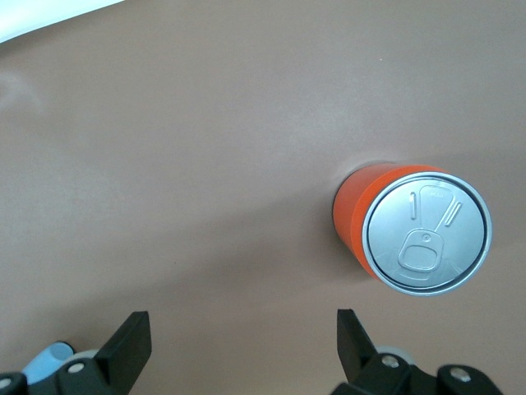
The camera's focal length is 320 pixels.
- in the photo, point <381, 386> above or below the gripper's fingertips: below
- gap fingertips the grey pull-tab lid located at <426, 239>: 34 cm
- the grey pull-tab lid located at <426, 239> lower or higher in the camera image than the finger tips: higher
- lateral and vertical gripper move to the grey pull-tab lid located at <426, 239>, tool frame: right 22 cm, then down 2 cm
